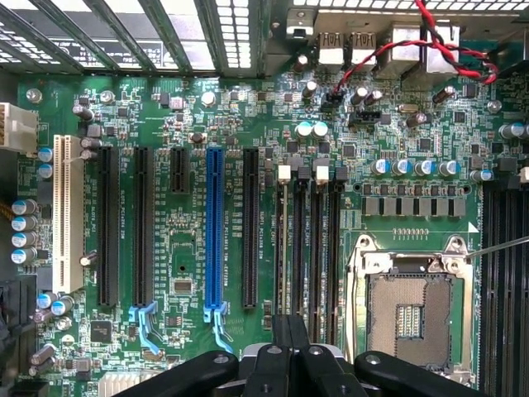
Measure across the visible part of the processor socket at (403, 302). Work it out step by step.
Real size ≈ 7.7 cm
Edge pixels: (345, 302), (471, 304)
Size in the image = √((471 − 345)² + (304 − 302)²) = 126 px
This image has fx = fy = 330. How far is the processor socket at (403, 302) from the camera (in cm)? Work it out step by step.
Depth = focal length × real size ÷ size in the image = 330 × 7.7 ÷ 126 = 20.2 cm
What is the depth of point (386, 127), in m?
0.194
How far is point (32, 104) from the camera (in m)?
0.188
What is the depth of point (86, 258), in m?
0.180
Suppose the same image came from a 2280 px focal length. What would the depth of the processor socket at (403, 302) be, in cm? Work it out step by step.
Depth = focal length × real size ÷ size in the image = 2280 × 7.7 ÷ 126 = 139.3 cm
